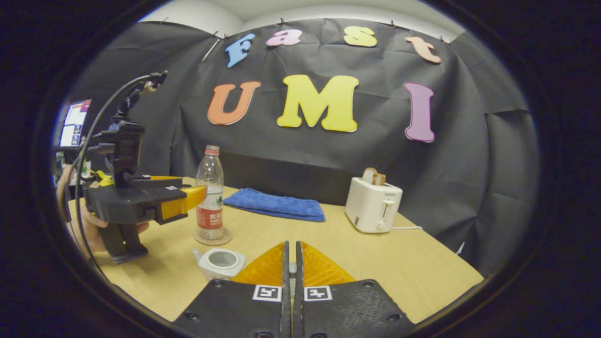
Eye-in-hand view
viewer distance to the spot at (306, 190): 27.6 inches
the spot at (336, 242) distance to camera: 15.0 inches
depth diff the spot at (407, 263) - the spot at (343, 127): -15.2 inches
